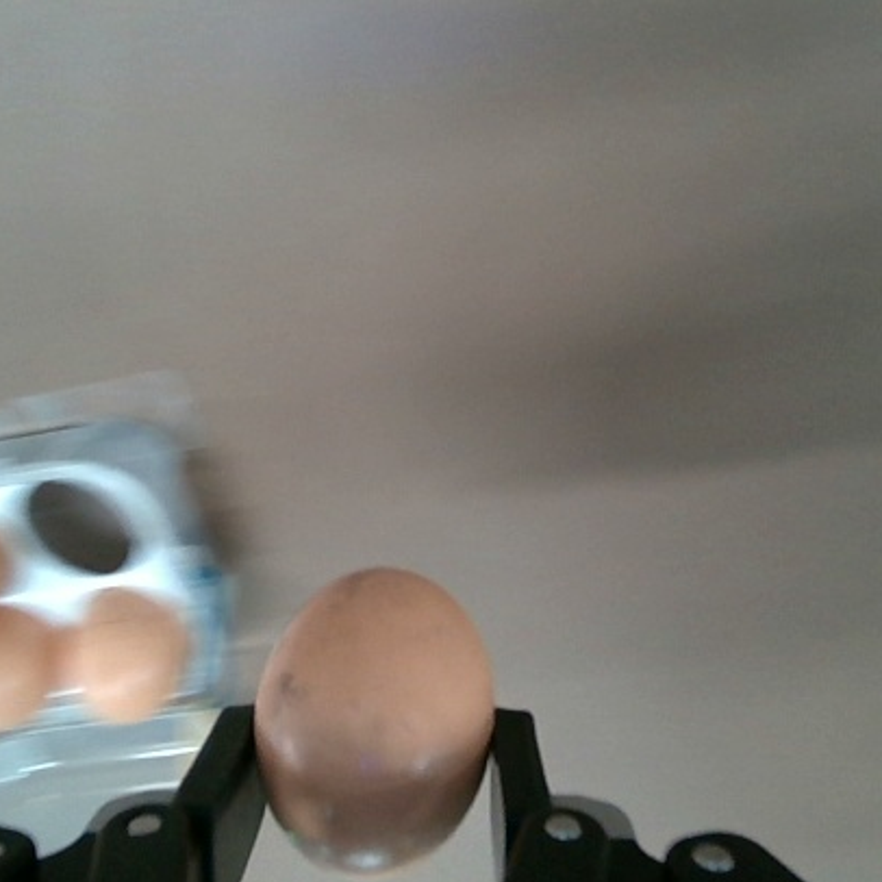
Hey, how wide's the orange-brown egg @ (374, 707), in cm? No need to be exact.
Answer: 4 cm
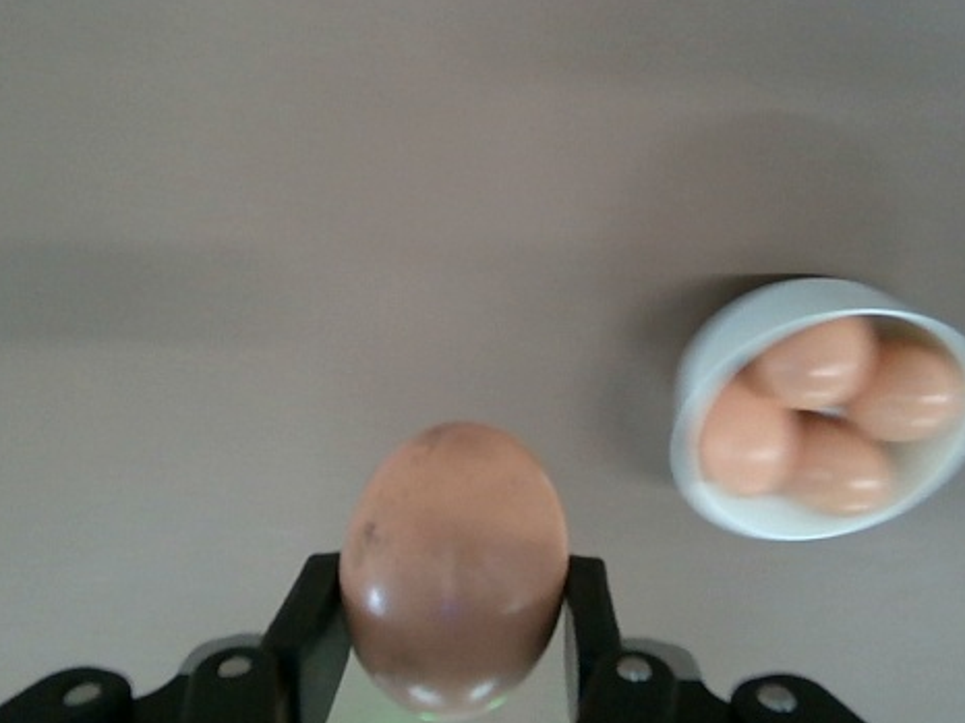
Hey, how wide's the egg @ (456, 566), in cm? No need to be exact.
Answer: 4 cm
